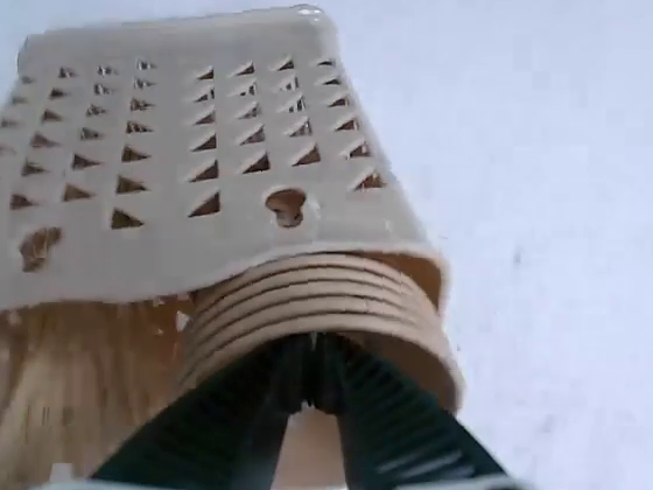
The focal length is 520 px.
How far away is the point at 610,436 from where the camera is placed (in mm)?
276

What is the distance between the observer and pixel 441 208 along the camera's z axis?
29.9cm

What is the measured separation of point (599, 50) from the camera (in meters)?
0.34

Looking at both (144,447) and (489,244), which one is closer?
(144,447)

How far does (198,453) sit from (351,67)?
267mm

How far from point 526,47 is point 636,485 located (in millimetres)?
260

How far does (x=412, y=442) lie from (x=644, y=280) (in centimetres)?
27.0

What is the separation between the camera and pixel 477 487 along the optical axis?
0.08m

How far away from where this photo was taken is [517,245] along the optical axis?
11.75 inches

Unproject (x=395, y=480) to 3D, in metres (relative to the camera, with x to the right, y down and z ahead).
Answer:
(0.011, 0.037, 0.082)

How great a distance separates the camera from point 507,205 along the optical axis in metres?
0.30

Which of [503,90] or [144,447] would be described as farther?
[503,90]

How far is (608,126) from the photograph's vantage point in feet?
1.06

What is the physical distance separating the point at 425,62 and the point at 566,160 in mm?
103

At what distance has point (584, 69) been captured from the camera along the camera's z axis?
13.02 inches

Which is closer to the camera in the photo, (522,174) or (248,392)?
(248,392)

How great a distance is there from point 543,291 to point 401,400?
0.22m

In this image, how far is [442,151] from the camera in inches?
12.07

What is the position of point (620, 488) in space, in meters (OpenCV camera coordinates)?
(0.155, 0.128, 0.271)

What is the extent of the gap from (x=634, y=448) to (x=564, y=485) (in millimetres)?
45

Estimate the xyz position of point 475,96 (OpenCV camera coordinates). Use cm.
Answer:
(9.0, -8.9, 31.7)
